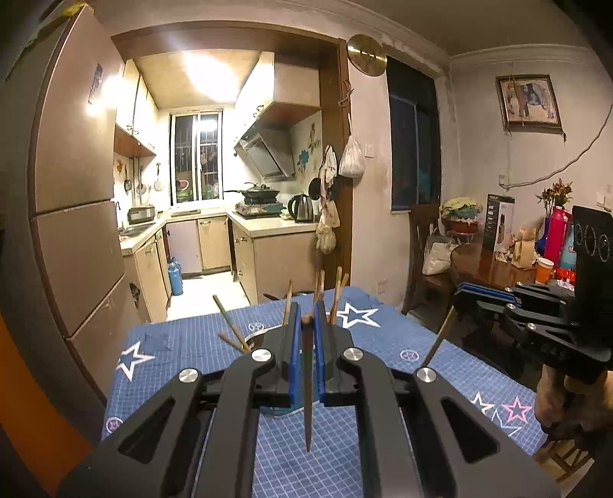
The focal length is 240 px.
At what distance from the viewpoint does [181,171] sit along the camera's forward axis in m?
2.845

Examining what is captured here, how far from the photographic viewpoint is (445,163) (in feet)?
6.222

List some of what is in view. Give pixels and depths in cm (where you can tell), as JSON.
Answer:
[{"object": "chair", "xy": [418, 261], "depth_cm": 174.8}, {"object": "blue utensil holder", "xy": [276, 409]}, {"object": "wooden chopstick", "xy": [307, 402]}, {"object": "cluttered side table", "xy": [494, 268], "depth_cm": 87.4}]

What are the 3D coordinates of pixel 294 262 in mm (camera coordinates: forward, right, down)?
(1687, -93, 70)

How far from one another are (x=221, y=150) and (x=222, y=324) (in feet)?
10.182

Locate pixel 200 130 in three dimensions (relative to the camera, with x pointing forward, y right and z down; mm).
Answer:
(2792, -1532, -1760)

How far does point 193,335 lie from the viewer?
0.540 metres

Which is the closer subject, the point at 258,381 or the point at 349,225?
the point at 258,381

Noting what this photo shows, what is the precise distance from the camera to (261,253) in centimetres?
155.6

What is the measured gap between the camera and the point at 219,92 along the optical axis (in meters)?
2.277

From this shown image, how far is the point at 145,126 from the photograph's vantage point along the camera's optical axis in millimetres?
1790

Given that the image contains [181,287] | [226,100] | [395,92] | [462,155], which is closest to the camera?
[395,92]

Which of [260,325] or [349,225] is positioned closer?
[260,325]

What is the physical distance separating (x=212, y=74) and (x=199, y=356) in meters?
2.565

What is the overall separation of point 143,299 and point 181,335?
41.85 inches

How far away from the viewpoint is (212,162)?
303.4 centimetres

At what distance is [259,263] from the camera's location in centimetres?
157.1

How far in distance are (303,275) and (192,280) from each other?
1.699 metres
